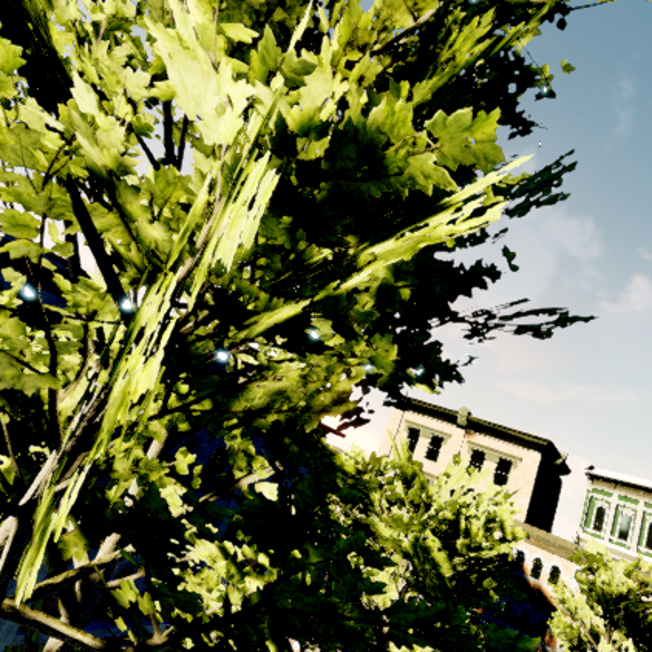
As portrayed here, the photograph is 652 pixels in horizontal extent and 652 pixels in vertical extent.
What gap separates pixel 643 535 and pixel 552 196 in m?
29.1

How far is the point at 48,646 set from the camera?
19.1 feet

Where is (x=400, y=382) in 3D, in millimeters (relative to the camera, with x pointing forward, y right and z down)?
(4488, 688, 496)

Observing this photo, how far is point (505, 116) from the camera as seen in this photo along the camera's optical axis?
6362 millimetres

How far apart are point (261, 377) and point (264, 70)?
8.80 ft

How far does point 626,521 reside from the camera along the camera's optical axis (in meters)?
28.8

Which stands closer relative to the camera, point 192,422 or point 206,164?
point 206,164

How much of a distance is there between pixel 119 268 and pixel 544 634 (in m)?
33.4

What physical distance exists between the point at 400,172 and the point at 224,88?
0.71 meters

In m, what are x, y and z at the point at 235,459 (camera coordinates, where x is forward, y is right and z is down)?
(6.01, -1.04, 1.54)

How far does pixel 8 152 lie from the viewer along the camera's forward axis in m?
2.41

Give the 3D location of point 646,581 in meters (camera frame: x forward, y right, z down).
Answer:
(24.55, 15.82, 12.49)

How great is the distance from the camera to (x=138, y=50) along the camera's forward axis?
6.44m

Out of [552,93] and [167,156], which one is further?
[552,93]

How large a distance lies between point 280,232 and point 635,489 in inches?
1331

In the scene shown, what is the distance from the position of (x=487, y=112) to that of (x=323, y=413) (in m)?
4.62

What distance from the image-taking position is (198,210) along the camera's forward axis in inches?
76.4

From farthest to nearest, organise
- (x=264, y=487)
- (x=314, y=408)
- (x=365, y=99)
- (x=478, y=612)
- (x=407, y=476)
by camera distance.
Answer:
(x=478, y=612)
(x=407, y=476)
(x=264, y=487)
(x=314, y=408)
(x=365, y=99)

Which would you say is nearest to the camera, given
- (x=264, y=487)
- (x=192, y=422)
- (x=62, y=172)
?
(x=62, y=172)

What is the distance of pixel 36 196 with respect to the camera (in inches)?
102

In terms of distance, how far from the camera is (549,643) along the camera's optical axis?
91.1 ft

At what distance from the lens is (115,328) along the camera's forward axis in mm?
2842

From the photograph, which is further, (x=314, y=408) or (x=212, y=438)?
(x=212, y=438)
